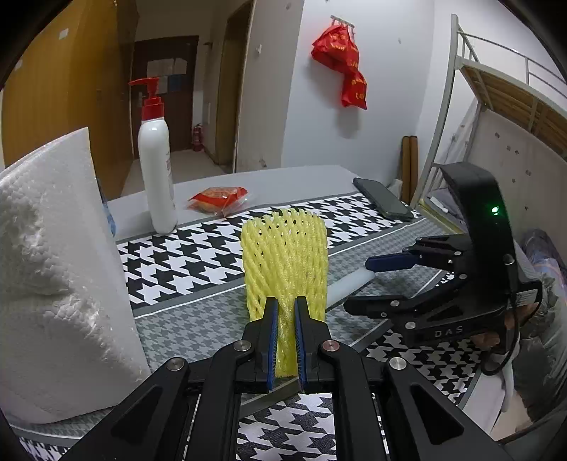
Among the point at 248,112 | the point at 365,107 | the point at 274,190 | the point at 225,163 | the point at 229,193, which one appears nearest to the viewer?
the point at 229,193

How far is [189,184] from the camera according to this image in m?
0.371

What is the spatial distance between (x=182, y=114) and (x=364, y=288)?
12.177 ft

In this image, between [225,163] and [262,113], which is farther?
[225,163]

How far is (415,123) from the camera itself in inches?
66.01

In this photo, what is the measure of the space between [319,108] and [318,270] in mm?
1366

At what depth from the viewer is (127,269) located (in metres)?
0.198

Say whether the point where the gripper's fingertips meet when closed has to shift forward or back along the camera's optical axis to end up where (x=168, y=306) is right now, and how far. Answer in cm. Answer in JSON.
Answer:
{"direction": "forward", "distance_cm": 4.5}

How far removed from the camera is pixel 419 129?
5.708 feet

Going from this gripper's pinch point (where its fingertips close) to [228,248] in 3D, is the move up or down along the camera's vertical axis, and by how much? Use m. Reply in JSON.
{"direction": "up", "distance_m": 0.033}

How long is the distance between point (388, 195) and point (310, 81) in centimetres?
106.3

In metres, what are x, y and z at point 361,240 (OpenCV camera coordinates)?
(0.107, -0.008, 0.293)

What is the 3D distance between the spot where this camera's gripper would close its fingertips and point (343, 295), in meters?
0.097

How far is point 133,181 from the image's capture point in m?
2.051

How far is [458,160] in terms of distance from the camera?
1.486 metres

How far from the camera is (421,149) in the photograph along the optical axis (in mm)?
1805

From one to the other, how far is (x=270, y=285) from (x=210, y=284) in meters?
0.098

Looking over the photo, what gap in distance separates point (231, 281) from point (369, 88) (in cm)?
169.9

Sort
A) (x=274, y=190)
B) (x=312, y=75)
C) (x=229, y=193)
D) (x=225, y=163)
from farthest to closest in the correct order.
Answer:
1. (x=225, y=163)
2. (x=312, y=75)
3. (x=274, y=190)
4. (x=229, y=193)

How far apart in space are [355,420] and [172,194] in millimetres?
281

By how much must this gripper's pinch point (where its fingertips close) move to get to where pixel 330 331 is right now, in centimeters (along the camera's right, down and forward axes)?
(4.0, 3.9, 4.8)

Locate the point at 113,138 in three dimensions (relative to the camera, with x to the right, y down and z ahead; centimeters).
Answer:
(-174.0, -109.5, 149.5)

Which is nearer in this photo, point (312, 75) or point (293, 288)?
point (293, 288)

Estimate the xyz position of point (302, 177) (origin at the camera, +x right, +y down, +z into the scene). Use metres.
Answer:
(0.037, -0.150, 0.452)

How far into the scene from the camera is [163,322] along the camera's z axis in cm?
16.2

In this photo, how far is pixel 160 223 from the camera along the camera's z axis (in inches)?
9.50

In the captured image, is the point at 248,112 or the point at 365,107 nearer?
the point at 365,107
